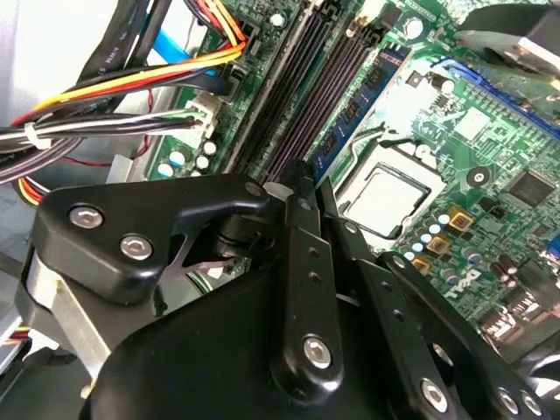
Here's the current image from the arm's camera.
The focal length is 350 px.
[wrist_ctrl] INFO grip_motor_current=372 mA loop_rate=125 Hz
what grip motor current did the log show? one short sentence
The grip motor current was 372 mA.
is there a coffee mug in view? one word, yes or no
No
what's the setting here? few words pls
Inside an open computer case
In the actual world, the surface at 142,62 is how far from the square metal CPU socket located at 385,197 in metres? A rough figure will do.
0.13
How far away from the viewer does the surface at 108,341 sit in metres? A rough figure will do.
0.06
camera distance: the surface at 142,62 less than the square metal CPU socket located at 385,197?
Yep.
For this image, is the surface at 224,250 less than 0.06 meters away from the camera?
Nope.
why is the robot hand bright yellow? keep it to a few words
It's black, not yellow
